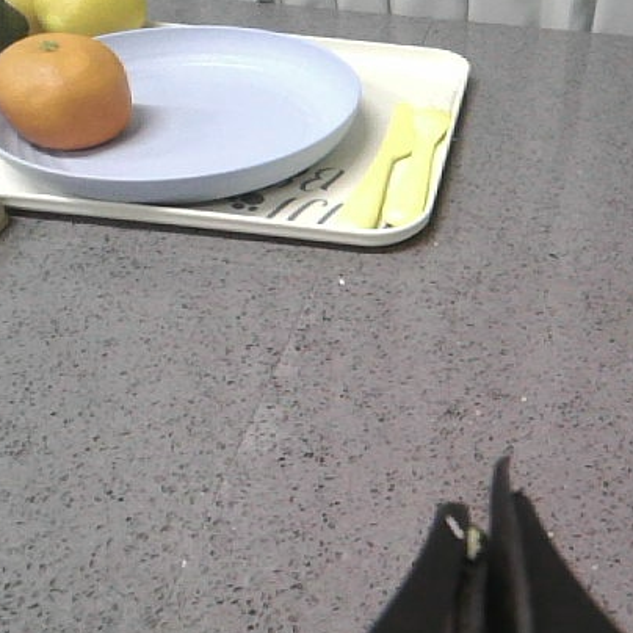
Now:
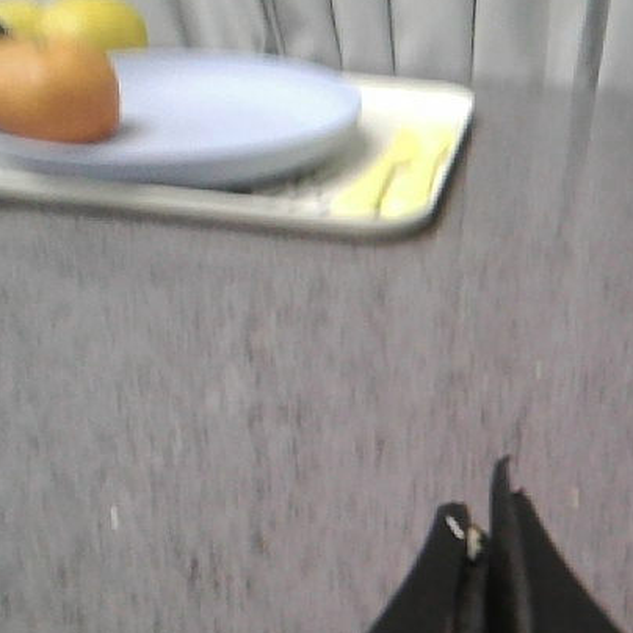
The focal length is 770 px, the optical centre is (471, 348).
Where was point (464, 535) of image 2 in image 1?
on the gripper
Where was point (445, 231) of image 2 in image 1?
[444, 233]
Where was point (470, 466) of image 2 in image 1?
[467, 495]
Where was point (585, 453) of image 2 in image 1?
[563, 479]
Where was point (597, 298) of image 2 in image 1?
[580, 310]
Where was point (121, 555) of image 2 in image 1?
[191, 590]
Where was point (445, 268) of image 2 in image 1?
[444, 280]
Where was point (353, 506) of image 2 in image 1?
[372, 539]
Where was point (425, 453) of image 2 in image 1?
[429, 484]
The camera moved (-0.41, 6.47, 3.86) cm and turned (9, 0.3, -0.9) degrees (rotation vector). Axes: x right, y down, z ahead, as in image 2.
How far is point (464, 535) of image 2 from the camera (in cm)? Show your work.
Match in image 1: it moves with the camera, so can't triangulate
Depth by eye: about 10.0 cm
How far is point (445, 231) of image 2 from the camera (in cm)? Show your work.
Match in image 1: (444, 233)
Lens distortion: small
With the camera's turn undone = (444, 233) rotated by (-9, -0.3, 0.9) degrees = (441, 354)
Disparity in y = 354 - 231 = 123 px
Pixels from centre = 354 - 348 = 6 px
Depth = (focal length * move down - pixels from centre * move ahead) / disparity = (770 * 6.47 - 6 * 3.86) / 123 = (4981.9 - 23.16) / 123 = 4958.74 / 123 = 40.3 cm
